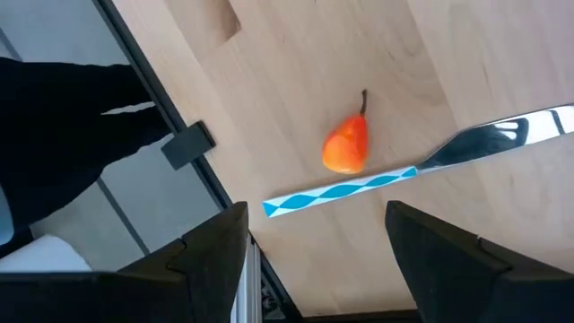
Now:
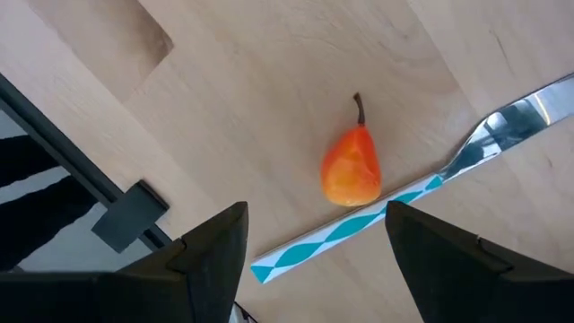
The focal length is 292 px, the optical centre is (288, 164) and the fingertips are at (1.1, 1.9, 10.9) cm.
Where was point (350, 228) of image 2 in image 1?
[340, 191]
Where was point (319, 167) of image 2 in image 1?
[323, 139]
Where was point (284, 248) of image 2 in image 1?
[289, 195]
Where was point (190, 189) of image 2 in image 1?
[232, 136]
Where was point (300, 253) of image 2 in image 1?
[299, 201]
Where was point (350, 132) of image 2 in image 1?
[351, 117]
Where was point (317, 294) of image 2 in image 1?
[307, 238]
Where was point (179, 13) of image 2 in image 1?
[249, 6]
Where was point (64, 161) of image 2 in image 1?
[153, 94]
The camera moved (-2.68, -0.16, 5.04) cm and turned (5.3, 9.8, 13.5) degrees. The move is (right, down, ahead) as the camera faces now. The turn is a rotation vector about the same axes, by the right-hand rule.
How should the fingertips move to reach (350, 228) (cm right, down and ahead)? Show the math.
In image 1: (340, 191)
Lens distortion: small
Corrected for the turn = (340, 191) rotated by (-5.3, -9.8, -13.5) degrees = (298, 211)
Parallax in x = 298 - 350 = -52 px
Pixels from centre = 298 - 288 = 10 px
Depth = (focal length * move right - pixels from centre * move ahead) / parallax = (292 * (-2.68) - 10 * 5.04) / (-52) = (-782.56 - 50.4) / (-52) = -832.96 / (-52) = 16.0 cm
Right of the camera = (x - centre x) * depth / focal length = (350 - 288) * 16.0 / 292 = 3.4 cm
Down from the camera = (y - centre y) * depth / focal length = (228 - 164) * 16.0 / 292 = 3.5 cm
From the fingertips = (right, down, depth) - fingertips = (3.4, 3.5, 16.0) - (1.1, 1.9, 10.9) = (2.3, 1.6, 5.1) cm
If I closed now, would that point be between the fingertips? no
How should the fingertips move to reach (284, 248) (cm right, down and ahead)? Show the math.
In image 1: (289, 195)
Lens distortion: small
Corrected for the turn = (289, 195) rotated by (-5.3, -9.8, -13.5) degrees = (249, 228)
Parallax in x = 249 - 284 = -35 px
Pixels from centre = 249 - 288 = -39 px
Depth = (focal length * move right - pixels from centre * move ahead) / parallax = (292 * (-2.68) - (-39) * 5.04) / (-35) = (-782.56 - (-196.56)) / (-35) = -586 / (-35) = 16.7 cm
Right of the camera = (x - centre x) * depth / focal length = (284 - 288) * 16.7 / 292 = -0.2 cm
Down from the camera = (y - centre y) * depth / focal length = (248 - 164) * 16.7 / 292 = 4.8 cm
From the fingertips = (right, down, depth) - fingertips = (-0.2, 4.8, 16.7) - (1.1, 1.9, 10.9) = (-1.3, 2.9, 5.8) cm
If I closed now, would that point be between the fingertips? no
